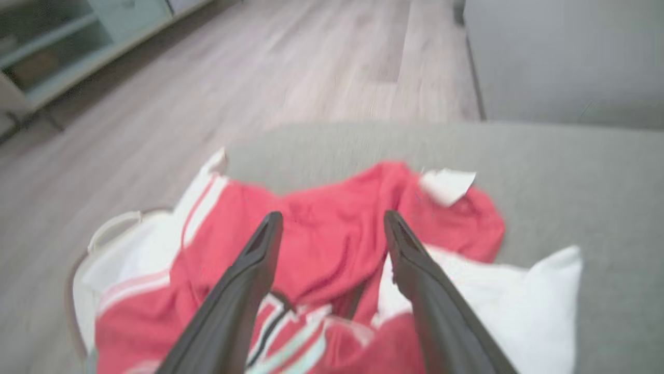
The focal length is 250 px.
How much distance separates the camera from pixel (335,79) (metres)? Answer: Somewhere near 1.119 metres.
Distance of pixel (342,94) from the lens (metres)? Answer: Pixel (342,94) sits about 1.036 metres away.
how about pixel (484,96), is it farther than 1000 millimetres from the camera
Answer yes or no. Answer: No
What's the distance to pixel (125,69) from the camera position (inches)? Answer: It's 60.8 inches away.
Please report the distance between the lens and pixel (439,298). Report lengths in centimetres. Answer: Somewhere near 6.8 centimetres.
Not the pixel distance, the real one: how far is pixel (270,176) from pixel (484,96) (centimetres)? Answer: ~68.9 centimetres
